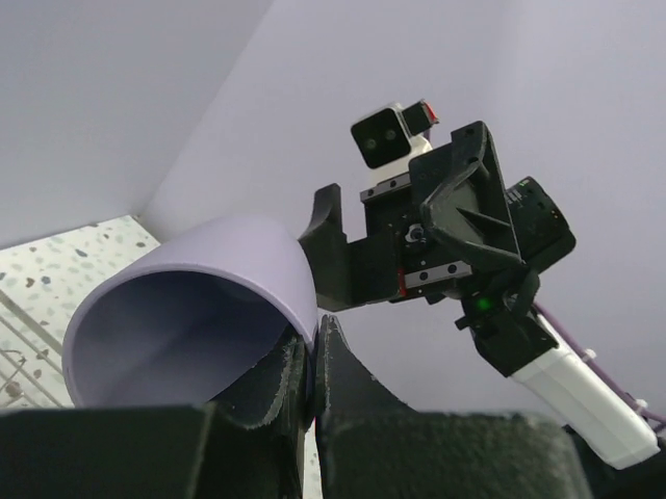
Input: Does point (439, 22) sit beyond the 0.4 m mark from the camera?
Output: Yep.
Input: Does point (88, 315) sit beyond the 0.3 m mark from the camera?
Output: Nope.
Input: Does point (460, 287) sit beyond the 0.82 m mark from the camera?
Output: Nope.
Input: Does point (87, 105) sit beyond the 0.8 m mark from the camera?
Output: Nope.
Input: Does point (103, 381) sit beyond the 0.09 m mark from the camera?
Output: Yep.
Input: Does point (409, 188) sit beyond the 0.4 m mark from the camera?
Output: Nope.
